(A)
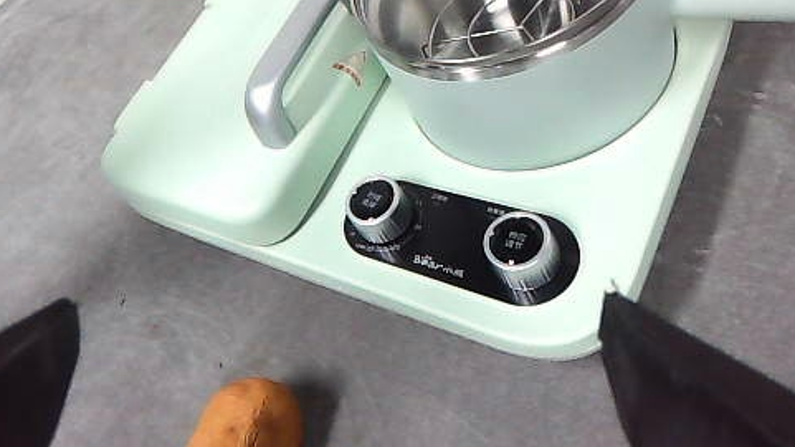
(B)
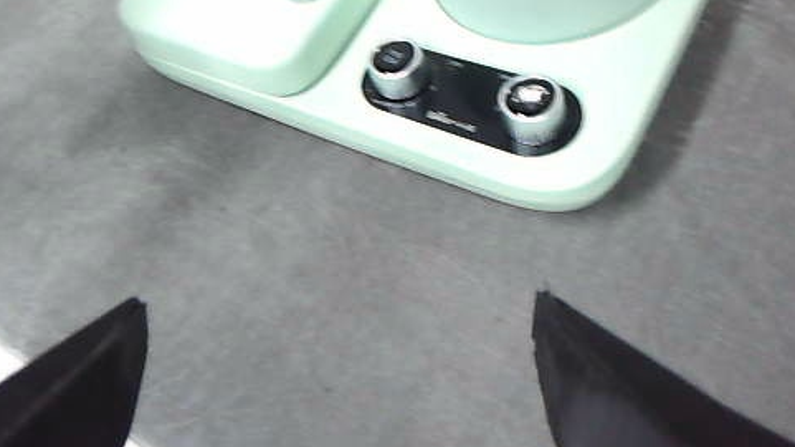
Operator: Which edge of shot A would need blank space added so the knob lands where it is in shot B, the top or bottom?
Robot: bottom
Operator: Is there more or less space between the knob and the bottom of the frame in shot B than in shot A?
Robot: more
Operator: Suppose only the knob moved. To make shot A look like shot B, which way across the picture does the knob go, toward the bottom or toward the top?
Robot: toward the top
